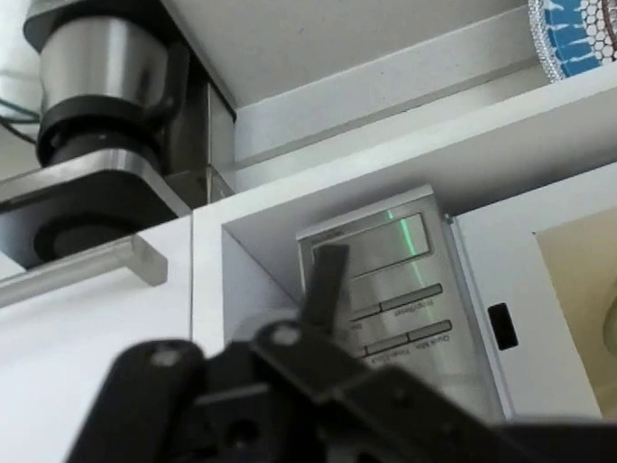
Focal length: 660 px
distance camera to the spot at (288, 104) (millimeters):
1015
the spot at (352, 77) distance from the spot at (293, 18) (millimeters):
135
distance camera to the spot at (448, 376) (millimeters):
324
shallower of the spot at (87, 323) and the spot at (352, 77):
spot at (87, 323)
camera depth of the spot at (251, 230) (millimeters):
427
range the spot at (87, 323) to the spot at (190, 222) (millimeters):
96
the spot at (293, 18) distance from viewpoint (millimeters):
910
